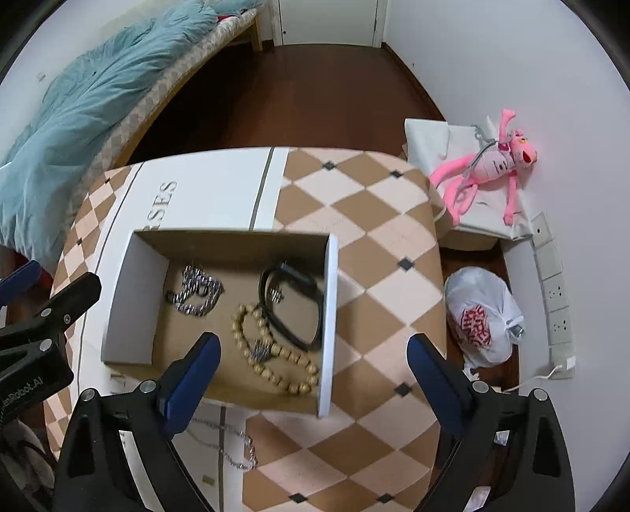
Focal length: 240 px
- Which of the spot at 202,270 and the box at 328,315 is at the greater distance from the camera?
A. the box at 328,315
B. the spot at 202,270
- B. the spot at 202,270
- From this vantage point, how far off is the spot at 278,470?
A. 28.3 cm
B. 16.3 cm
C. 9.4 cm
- B. 16.3 cm
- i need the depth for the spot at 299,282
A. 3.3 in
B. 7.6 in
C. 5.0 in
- B. 7.6 in
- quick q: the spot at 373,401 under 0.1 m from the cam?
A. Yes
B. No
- B. No
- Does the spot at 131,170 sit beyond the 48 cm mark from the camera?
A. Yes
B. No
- B. No
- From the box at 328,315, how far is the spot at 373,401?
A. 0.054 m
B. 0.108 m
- B. 0.108 m
